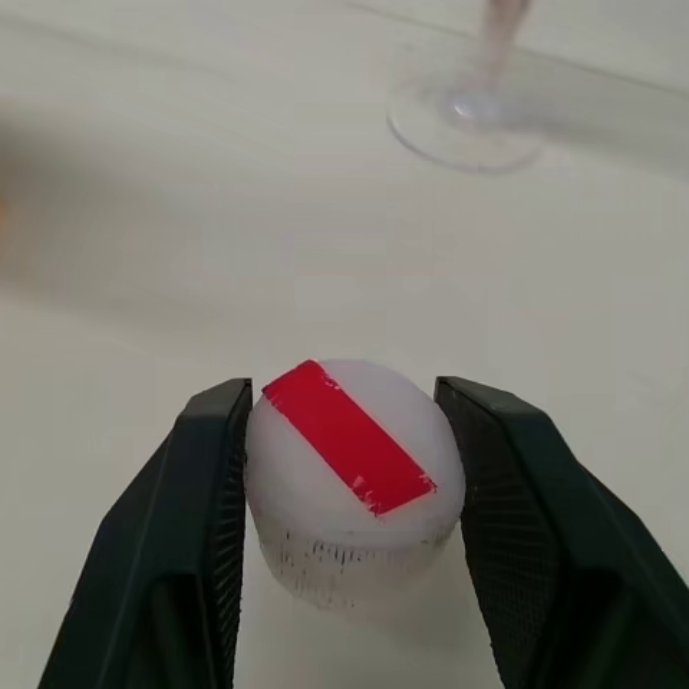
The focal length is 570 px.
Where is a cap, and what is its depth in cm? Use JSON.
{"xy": [352, 481], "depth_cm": 7.6}
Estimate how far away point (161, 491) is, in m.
0.066
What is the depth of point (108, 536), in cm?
6.4
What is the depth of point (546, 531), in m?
0.062
